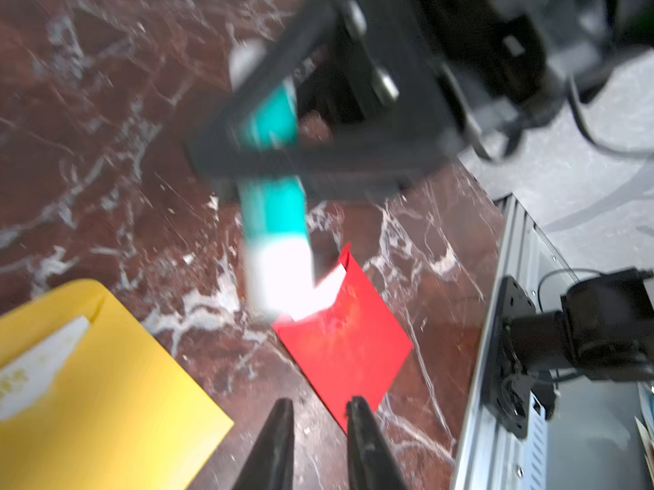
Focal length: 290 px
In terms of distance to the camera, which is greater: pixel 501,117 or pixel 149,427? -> Pixel 149,427
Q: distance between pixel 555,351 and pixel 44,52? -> 52.7 cm
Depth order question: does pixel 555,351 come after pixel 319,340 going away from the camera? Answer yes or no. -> Yes
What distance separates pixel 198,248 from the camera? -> 21.5 cm
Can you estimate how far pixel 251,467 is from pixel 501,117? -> 10.2 cm
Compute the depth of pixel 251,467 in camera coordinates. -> 6.0 cm
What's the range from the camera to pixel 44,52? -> 20.4 cm
